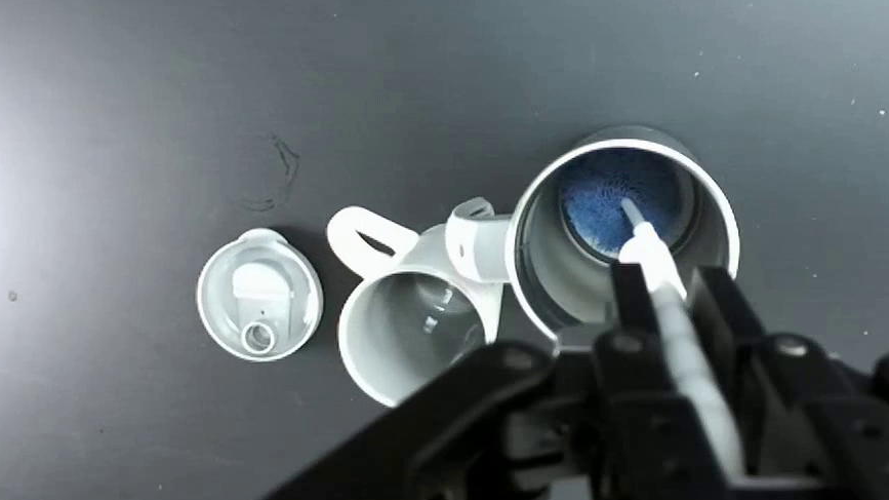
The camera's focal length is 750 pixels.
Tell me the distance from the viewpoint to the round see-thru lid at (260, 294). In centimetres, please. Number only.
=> 52.8
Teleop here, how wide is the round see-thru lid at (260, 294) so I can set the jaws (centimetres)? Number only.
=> 8.7
